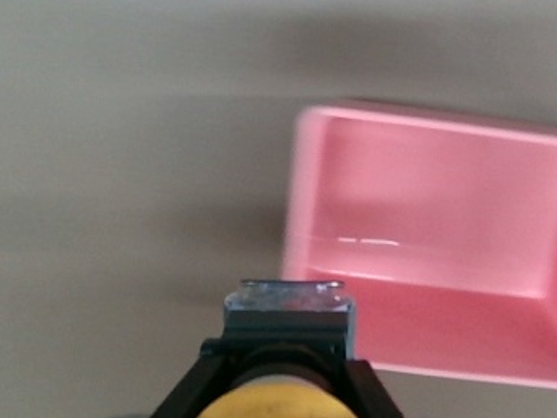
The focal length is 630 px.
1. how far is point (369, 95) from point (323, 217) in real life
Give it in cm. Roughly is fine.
7 centimetres
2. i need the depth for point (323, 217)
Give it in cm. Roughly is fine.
32 centimetres
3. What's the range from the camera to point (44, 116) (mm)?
318 millimetres
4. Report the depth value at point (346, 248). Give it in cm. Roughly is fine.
33 centimetres
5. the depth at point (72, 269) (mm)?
344 millimetres
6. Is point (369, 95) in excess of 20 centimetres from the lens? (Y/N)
Y
